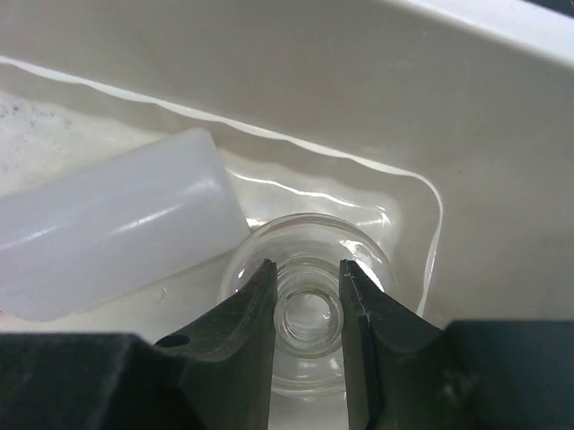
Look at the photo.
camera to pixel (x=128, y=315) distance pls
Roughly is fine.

About 210 mm.

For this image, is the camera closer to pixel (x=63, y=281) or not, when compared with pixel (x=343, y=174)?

Yes.

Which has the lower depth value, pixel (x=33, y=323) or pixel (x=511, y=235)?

Pixel (x=511, y=235).

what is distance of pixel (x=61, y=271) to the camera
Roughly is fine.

About 162 mm.

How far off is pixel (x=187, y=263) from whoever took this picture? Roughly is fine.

About 184 mm.

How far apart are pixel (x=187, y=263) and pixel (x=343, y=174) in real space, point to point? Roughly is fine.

About 95 mm.

